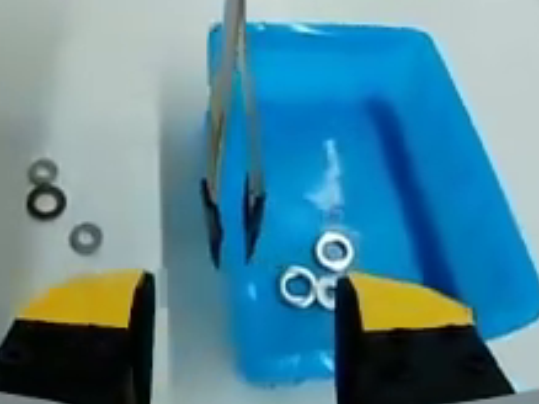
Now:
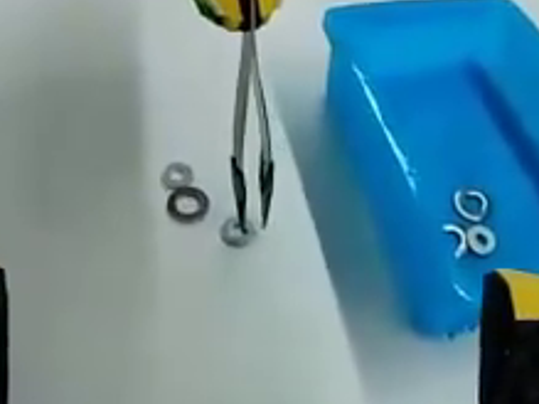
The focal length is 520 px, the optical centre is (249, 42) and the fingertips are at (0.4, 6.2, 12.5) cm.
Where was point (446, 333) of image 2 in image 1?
[275, 386]
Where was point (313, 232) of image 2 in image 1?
[163, 257]
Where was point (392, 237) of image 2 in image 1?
[236, 280]
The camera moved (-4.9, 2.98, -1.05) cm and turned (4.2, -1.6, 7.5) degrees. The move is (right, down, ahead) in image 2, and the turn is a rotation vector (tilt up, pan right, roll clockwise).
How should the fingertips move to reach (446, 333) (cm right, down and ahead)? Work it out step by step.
Match in image 1: (275, 386)
Lens distortion: too large to triangulate
Estimated depth ≈ 17.3 cm
Right of the camera ≈ 7.9 cm
Down from the camera ≈ 11.6 cm
From the fingertips = (right, down, depth) − fingertips = (7.9, 11.6, 17.3) − (0.4, 6.2, 12.5) = (7.5, 5.4, 4.8) cm
Between the fingers? no
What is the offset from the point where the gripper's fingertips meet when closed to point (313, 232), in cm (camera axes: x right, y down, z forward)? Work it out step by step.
Match in image 1: (163, 257)
Lens distortion: too large to triangulate
Estimated depth ≈ 22.3 cm
Right of the camera ≈ 2.9 cm
Down from the camera ≈ 8.6 cm
From the fingertips = (right, down, depth) − fingertips = (2.9, 8.6, 22.3) − (0.4, 6.2, 12.5) = (2.5, 2.4, 9.8) cm
Between the fingers? no
